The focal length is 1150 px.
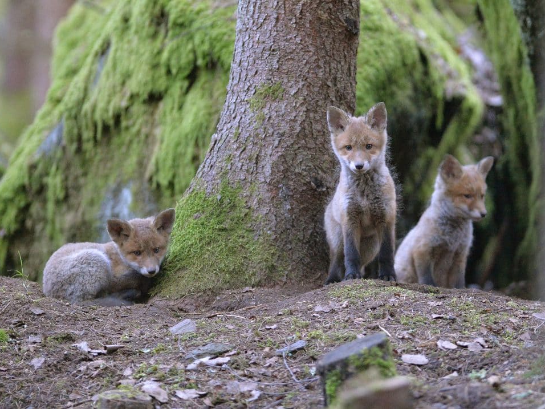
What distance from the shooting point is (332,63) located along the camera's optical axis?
41.0ft

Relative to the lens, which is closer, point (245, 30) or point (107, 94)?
point (245, 30)

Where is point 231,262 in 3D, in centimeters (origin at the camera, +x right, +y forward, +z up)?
(-43, 1190, -60)

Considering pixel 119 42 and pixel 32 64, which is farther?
pixel 32 64

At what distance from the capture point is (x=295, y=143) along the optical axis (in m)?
12.3

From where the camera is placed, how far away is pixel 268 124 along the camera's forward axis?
12.3 m

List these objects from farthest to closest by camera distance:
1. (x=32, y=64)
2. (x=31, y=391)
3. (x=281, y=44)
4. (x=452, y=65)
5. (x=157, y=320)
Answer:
(x=32, y=64) > (x=452, y=65) > (x=281, y=44) > (x=157, y=320) > (x=31, y=391)

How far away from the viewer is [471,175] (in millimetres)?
14583

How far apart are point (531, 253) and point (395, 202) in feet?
22.0

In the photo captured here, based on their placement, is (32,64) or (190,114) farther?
(32,64)

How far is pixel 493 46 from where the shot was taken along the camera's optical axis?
1974 cm

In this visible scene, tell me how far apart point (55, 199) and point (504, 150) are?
8.04 metres

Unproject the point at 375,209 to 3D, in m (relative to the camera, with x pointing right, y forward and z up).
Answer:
(1.08, 11.97, -0.05)

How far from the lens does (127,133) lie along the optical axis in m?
17.0

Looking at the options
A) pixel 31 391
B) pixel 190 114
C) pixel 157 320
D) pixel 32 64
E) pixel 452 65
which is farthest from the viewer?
pixel 32 64

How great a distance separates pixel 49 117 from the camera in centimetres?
1867

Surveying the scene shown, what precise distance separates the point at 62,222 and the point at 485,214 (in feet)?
21.7

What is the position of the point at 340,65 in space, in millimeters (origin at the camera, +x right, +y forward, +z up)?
(747, 12605, 1520)

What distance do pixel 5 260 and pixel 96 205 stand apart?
189cm

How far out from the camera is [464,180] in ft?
47.5

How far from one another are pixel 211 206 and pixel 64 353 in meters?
3.85

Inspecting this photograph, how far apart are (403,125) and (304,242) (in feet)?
17.5

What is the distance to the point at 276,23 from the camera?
12.2 meters
